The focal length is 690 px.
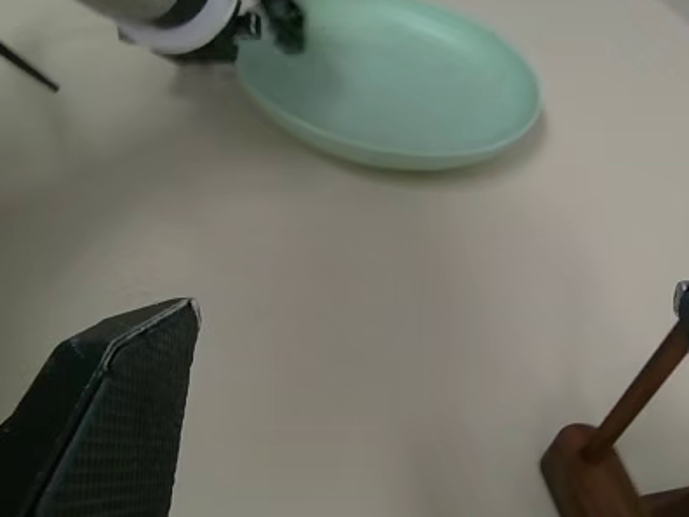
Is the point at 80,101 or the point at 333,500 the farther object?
the point at 80,101

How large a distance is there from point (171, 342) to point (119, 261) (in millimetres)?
220

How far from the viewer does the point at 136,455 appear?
0.08 metres

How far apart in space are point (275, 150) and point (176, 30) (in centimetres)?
7.9

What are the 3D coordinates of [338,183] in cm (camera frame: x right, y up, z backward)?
(-0.3, 3.9, -35.7)

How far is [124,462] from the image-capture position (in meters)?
0.07

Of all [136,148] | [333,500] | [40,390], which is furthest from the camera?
[136,148]

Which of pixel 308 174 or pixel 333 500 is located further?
pixel 308 174

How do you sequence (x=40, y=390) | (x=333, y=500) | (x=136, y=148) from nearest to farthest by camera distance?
(x=40, y=390) → (x=333, y=500) → (x=136, y=148)

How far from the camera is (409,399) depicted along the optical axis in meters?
0.27

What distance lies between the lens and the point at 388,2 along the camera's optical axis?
485 millimetres

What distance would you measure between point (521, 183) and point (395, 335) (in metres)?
0.14

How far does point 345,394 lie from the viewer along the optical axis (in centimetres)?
26.7

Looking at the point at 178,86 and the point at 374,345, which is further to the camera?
the point at 178,86

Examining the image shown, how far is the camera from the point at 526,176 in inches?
15.29

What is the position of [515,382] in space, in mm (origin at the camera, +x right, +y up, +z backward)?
(71, -51, -281)

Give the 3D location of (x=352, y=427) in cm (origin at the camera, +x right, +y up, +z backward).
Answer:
(0.3, -6.3, -25.7)

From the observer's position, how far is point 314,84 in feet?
1.37

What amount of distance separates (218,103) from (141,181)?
78 millimetres

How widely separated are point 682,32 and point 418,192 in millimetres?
375

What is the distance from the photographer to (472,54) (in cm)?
47.3

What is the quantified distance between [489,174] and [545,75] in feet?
0.47

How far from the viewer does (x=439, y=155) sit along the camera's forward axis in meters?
0.36
